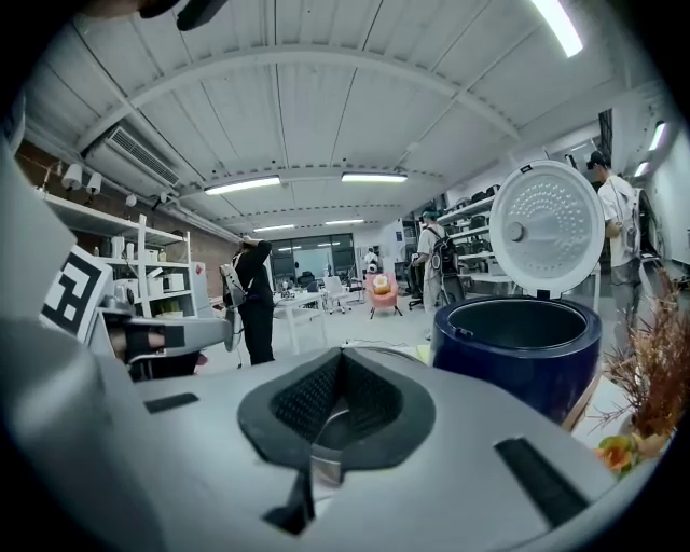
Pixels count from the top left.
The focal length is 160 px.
Which is farther away in this picture, point 478,317 or point 454,178?
Point 454,178.
is point 392,326 more distant from the lens than point 394,199
True or false?
False.
distance from camera to point 316,129 (metres)?
1.71m.
